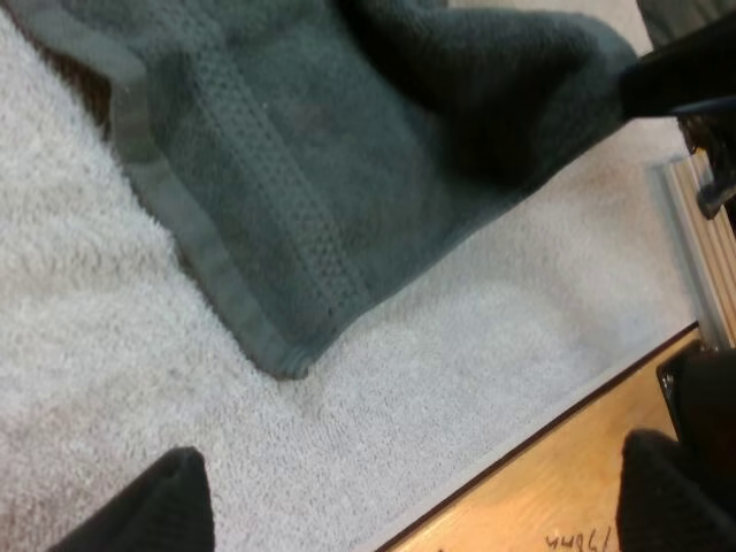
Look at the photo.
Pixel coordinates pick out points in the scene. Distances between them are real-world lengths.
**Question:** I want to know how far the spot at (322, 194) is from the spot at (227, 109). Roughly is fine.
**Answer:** 52 mm

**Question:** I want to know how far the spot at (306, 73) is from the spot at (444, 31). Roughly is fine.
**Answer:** 64 mm

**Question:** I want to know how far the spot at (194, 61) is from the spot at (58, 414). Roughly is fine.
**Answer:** 146 mm

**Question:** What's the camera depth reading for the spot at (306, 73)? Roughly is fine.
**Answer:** 315 mm

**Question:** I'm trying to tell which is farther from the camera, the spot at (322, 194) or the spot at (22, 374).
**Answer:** The spot at (322, 194)

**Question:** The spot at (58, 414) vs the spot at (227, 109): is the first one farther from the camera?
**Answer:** No

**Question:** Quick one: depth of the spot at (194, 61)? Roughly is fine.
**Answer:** 283 mm

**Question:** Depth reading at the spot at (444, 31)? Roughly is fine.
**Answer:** 311 mm

